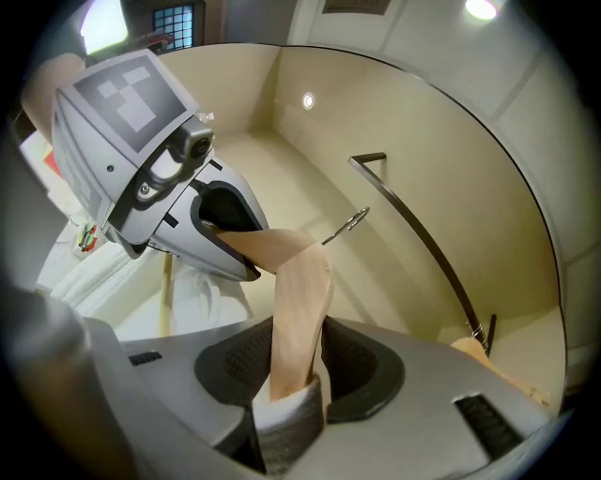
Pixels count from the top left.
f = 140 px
### Camera-to-spot at pixel (265, 172) range?
25.2 inches

### For this image, determine the depth of the rail located at (427, 240).
11.2 inches

### what depth is the spot at pixel (237, 153) at
26.3 inches

